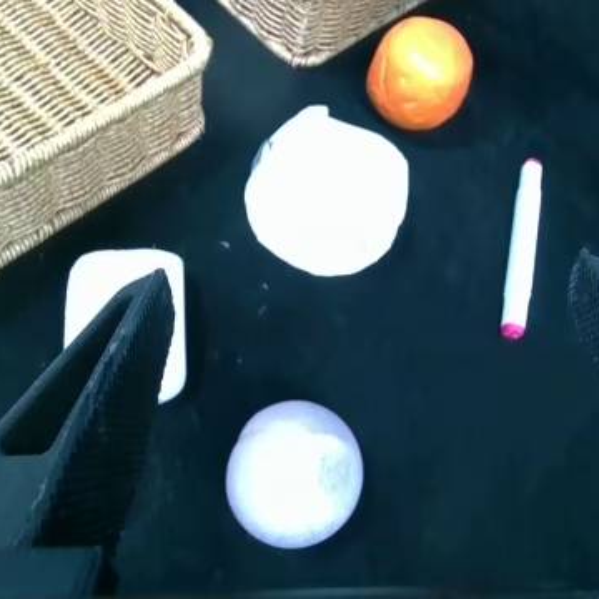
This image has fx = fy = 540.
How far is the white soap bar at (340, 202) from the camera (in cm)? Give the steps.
Real size ≈ 10.0 cm
Opposite edges: (255, 158), (397, 231)
Size in the image = √((397 − 255)² + (231 − 158)²) = 160 px
Depth = focal length × real size ÷ size in the image = 540 × 10.0 ÷ 160 = 33.8 cm
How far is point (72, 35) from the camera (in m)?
0.367
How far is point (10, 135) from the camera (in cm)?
32.7
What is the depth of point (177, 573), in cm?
25.5
